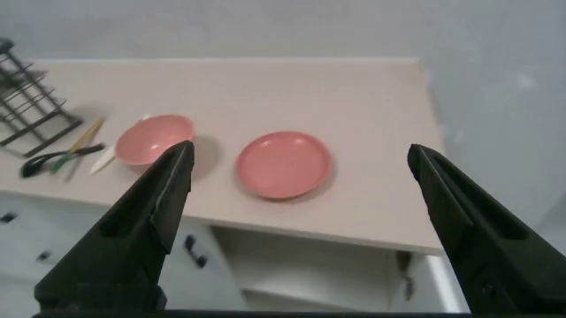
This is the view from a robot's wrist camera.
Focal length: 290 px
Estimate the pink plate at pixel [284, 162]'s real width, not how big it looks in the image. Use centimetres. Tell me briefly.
Something like 17.5cm.
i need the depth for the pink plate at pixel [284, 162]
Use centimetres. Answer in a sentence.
It's roughly 56.5cm from the lens.
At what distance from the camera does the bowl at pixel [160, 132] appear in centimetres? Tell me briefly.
Approximately 59.8cm.
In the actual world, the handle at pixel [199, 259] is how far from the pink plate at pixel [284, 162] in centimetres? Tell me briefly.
Somewhere around 29.8cm.
